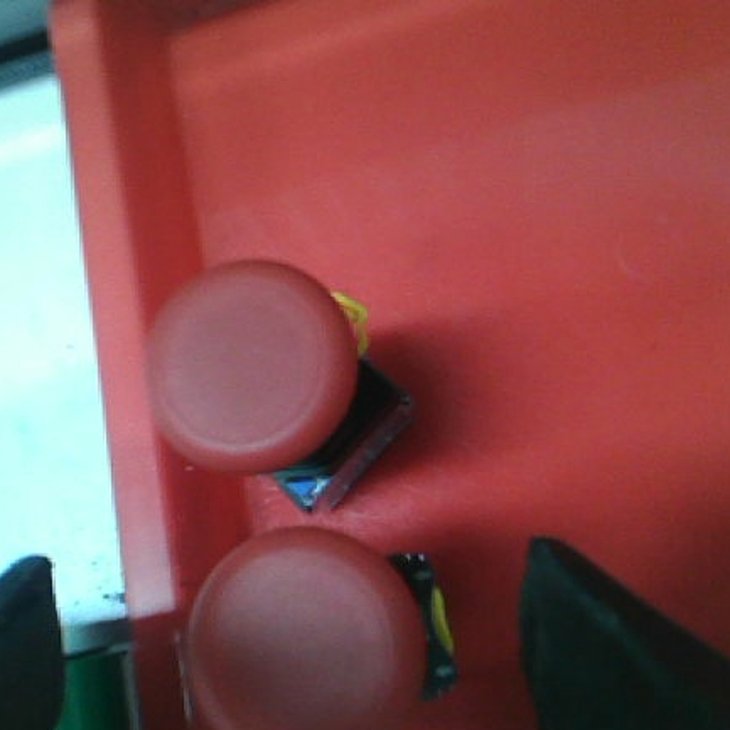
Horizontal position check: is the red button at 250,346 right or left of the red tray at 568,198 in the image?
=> left
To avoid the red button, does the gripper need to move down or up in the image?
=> down
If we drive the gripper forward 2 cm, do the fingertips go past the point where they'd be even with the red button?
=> no
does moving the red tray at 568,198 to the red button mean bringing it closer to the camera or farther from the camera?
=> closer
